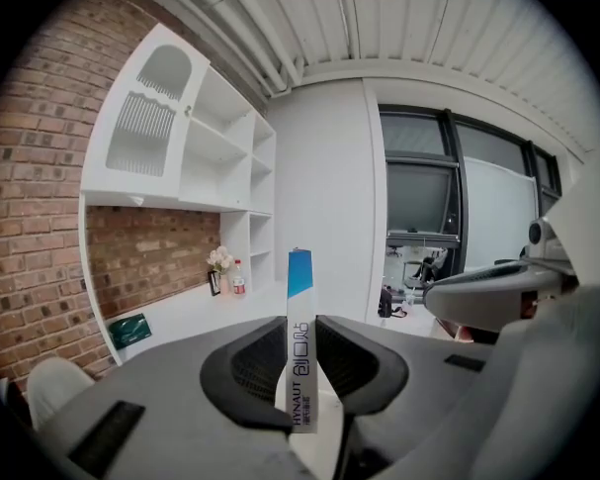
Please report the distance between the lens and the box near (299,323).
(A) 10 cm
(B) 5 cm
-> (A)
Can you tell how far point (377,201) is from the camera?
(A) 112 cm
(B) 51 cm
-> (A)
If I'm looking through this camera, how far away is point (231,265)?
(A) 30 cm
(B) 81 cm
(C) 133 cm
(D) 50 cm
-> (B)
